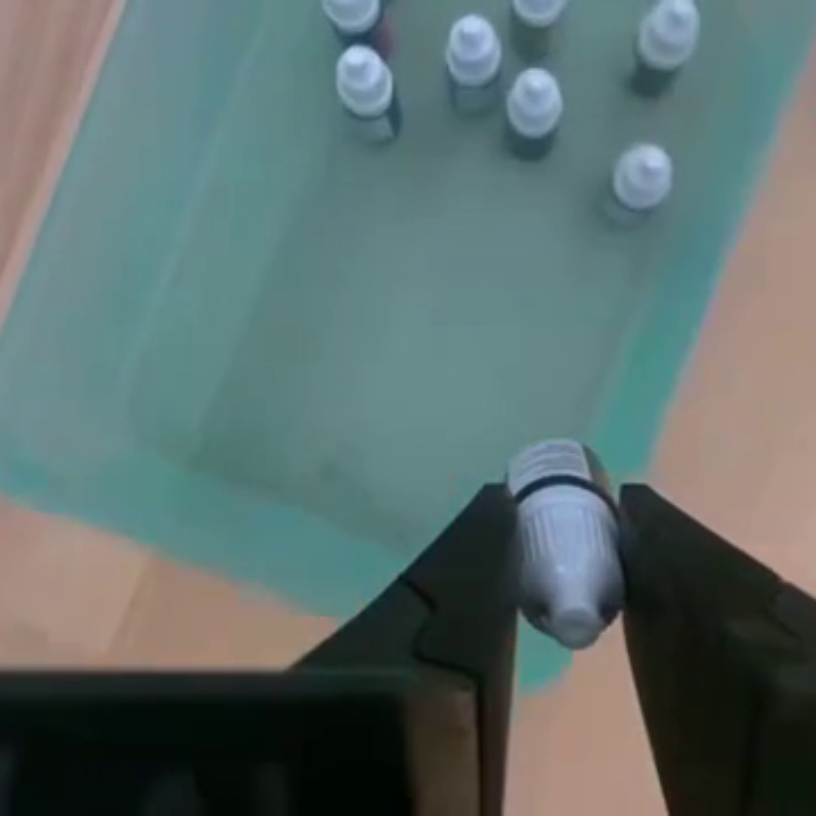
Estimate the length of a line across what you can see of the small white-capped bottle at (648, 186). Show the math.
True span ≈ 1.9 cm
Edges: (610, 178), (670, 191)
Span in the image = sqrt((670 - 610)^2 + (191 - 178)^2) = 61 px
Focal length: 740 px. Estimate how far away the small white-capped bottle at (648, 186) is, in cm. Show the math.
Depth = focal length * true span / span in the image = 740 * 1.9 / 61 = 23.0 cm
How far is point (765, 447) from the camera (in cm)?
27.2
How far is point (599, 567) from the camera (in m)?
0.097
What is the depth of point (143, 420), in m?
0.274
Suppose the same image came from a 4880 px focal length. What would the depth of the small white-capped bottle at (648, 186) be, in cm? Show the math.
Depth = focal length * true span / span in the image = 4880 * 1.9 / 61 = 152.0 cm
